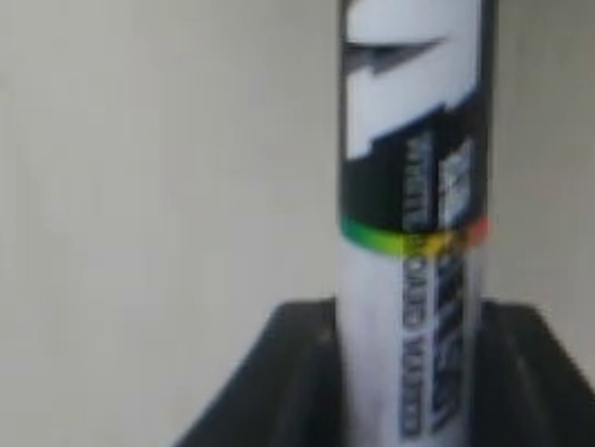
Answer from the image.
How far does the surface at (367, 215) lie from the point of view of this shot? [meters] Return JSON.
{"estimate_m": 0.097}
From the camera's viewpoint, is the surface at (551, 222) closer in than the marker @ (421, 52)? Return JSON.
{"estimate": false}
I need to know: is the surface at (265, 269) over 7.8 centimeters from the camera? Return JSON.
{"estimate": true}
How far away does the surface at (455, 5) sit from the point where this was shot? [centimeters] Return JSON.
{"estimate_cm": 8.7}
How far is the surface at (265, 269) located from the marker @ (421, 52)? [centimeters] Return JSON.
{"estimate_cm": 8.6}
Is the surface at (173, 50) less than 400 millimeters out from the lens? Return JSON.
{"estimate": true}
